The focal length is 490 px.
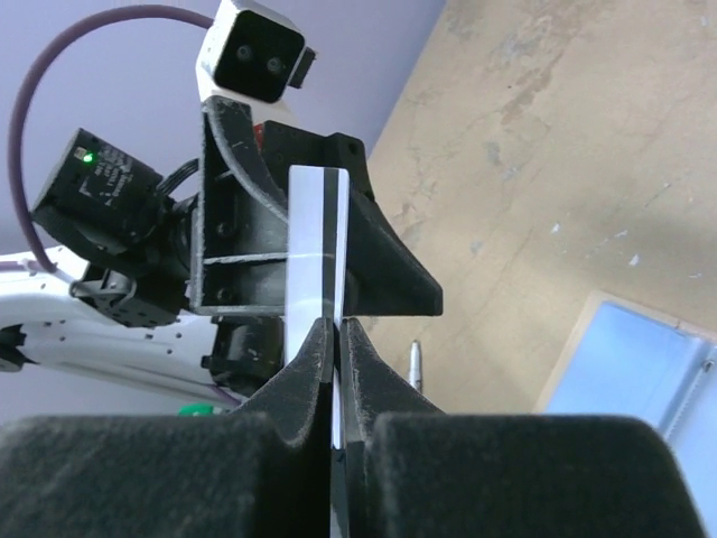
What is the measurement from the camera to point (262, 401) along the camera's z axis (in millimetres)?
83

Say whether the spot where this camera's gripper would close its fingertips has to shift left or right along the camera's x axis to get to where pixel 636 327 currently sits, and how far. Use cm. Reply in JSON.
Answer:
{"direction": "right", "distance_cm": 16.2}

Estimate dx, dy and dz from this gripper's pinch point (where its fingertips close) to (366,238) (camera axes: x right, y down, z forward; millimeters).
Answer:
(10, -32, 83)

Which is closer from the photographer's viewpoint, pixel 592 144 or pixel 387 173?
pixel 592 144

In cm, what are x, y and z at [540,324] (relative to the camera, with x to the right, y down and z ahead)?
(12.5, 3.8, 33.8)

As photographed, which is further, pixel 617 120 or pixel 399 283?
pixel 617 120

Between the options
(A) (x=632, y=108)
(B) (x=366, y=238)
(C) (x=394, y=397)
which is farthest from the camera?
(A) (x=632, y=108)

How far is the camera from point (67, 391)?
79.3 cm

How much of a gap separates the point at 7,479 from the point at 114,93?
0.738 m

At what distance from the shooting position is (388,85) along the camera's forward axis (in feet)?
2.405

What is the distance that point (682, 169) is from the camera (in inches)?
11.23

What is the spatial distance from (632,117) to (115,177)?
32.7 centimetres

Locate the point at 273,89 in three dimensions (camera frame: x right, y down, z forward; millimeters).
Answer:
(-47, -99, 267)

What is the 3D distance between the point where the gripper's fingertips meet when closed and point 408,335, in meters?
0.336

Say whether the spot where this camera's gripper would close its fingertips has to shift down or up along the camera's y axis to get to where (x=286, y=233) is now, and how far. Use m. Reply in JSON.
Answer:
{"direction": "up", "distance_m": 0.032}

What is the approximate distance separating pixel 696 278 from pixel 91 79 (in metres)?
0.704

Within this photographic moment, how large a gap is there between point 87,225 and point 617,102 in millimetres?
354

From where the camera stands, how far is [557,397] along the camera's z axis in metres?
0.305

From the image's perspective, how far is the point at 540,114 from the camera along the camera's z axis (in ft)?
1.355

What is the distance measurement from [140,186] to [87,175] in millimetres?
28

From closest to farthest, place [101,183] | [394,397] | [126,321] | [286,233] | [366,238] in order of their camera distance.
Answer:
[394,397] < [286,233] < [366,238] < [101,183] < [126,321]

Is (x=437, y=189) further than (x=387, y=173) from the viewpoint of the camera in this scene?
No

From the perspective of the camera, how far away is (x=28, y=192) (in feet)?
2.198

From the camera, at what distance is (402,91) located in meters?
0.692

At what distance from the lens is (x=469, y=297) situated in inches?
16.32

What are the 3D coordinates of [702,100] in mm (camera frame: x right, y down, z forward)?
(201, -98, 289)

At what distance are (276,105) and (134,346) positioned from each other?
0.316 m
